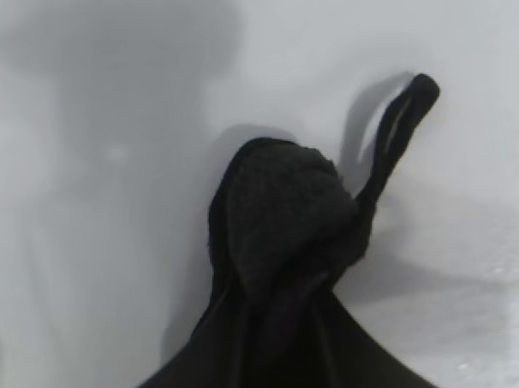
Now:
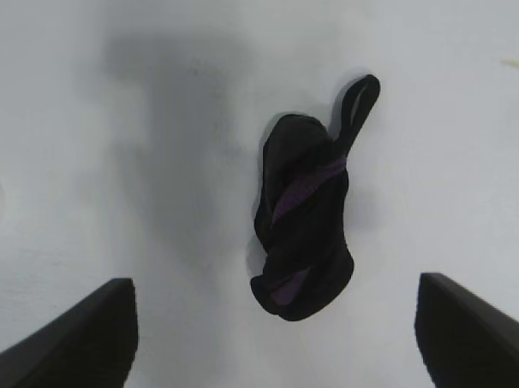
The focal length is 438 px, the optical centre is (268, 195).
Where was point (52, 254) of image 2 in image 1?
out of view
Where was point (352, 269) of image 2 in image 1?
out of view
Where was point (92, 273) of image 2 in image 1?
out of view
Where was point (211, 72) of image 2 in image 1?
out of view
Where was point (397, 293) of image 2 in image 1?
out of view
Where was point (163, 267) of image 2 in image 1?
out of view
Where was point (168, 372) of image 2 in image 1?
out of view
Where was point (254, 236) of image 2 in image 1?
out of view
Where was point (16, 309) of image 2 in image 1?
out of view
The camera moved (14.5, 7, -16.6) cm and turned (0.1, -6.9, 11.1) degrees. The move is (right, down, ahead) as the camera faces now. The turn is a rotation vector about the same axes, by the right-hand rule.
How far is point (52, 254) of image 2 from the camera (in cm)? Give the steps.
In image 1: out of view, so can't triangulate
Depth by eye: about 31.7 cm
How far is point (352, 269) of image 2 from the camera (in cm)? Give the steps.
In image 1: out of view, so can't triangulate
Depth by eye: about 23.9 cm
